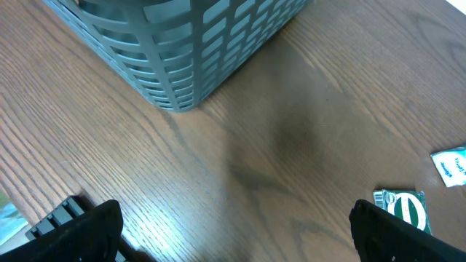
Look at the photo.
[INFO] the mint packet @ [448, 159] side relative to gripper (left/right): Right
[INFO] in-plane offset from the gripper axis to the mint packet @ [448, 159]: Right: 0.327 m; down: 0.123 m
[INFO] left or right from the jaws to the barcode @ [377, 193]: Right
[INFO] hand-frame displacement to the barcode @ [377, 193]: Right: 0.206 m; down: 0.158 m; forward: 0.195 m
